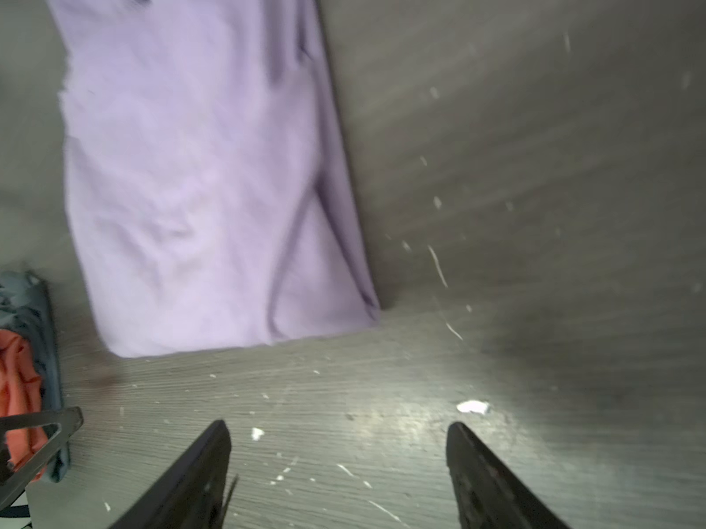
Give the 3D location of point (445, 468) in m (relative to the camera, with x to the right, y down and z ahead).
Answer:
(0.041, 0.086, 0.134)

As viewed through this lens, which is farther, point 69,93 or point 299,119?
point 69,93

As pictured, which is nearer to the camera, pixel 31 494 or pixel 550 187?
pixel 550 187

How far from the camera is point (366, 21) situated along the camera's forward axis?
0.135 meters

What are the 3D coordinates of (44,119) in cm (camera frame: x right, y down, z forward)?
(-33.1, -14.6, 30.2)

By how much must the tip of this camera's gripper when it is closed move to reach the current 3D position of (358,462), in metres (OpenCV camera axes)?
(0.009, 0.046, 0.061)

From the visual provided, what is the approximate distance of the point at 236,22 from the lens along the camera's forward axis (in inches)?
5.47

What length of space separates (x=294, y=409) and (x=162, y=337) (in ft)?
0.295

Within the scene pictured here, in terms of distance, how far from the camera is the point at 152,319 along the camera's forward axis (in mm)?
175

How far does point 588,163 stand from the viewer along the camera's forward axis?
104 mm

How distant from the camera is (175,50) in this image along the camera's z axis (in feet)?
0.540

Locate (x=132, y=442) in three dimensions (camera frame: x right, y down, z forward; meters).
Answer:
(-0.210, 0.159, 0.270)

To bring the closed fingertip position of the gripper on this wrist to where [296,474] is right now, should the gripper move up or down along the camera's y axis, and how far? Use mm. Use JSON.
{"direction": "down", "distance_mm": 68}

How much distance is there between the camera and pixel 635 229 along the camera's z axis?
3.93 inches

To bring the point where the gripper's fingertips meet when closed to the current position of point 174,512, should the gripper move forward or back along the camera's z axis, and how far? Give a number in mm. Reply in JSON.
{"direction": "back", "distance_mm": 36}

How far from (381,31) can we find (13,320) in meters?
0.458

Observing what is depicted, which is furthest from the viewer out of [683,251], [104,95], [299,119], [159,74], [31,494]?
[31,494]

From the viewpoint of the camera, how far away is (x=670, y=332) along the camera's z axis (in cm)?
9.8

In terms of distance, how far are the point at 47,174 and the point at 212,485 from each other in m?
0.407

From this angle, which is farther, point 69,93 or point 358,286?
point 69,93

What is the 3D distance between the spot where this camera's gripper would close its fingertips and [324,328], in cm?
4.6

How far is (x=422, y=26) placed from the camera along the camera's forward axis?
12.4 cm

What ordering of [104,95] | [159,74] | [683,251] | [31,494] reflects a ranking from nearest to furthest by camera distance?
[683,251], [159,74], [104,95], [31,494]

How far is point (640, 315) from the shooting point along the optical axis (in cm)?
10.1

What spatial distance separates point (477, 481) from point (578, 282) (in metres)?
0.073

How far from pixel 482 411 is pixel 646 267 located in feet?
0.241

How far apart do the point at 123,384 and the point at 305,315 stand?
10.00 inches
